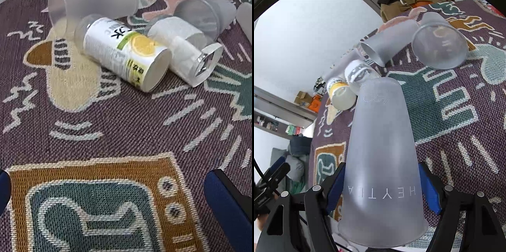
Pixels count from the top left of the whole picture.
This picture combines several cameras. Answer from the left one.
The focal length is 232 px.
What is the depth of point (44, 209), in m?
0.205
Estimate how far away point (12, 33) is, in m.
0.390
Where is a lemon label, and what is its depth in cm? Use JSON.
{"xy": [126, 53], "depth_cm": 27.2}
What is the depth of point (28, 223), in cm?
19.5
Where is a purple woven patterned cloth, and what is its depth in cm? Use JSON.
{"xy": [104, 143], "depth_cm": 25.3}
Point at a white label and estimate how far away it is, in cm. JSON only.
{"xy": [183, 49], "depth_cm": 28.0}
